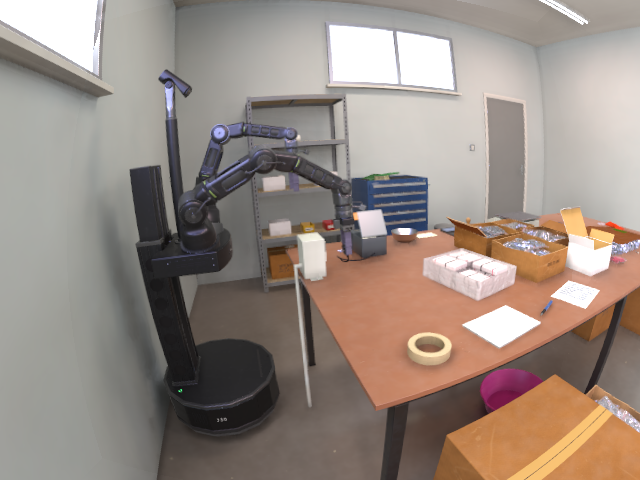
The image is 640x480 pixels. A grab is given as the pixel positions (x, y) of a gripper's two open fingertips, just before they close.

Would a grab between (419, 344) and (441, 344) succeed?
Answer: No

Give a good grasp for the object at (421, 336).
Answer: [[432, 346], [455, 346]]

